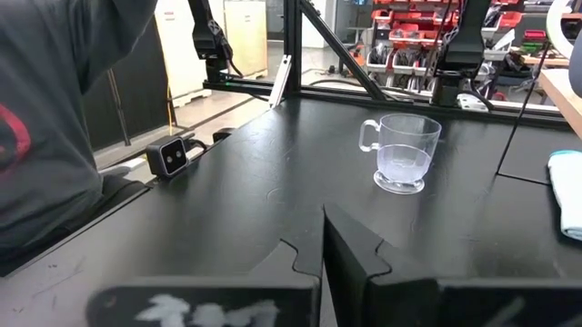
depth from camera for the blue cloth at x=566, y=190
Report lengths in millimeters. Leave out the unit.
352
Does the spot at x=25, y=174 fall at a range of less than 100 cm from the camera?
Yes.
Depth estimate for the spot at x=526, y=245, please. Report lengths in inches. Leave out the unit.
11.7
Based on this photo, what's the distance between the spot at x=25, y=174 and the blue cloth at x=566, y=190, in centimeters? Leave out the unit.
82.1
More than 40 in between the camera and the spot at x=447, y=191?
No.
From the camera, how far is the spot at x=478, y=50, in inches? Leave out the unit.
22.4
